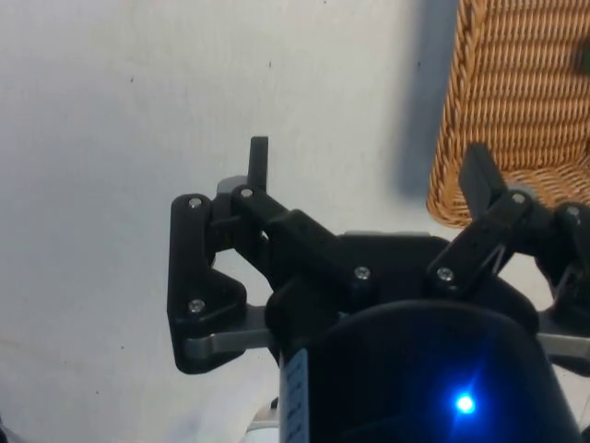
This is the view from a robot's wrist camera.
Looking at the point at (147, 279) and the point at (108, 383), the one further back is the point at (108, 383).
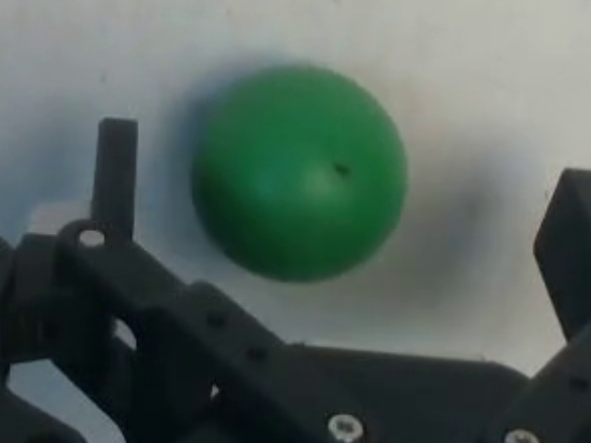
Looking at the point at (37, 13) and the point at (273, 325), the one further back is the point at (273, 325).
